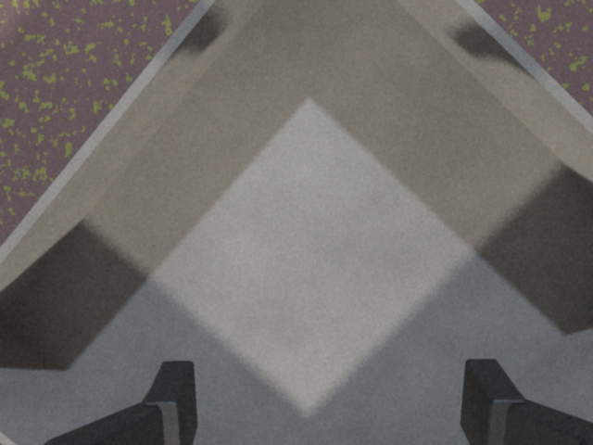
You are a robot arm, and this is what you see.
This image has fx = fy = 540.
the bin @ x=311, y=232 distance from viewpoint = 24.8 cm.
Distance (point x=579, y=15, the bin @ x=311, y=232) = 14.7 cm.
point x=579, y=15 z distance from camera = 22.8 cm.
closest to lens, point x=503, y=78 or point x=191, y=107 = Point x=503, y=78.
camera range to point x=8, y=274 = 22.1 cm.
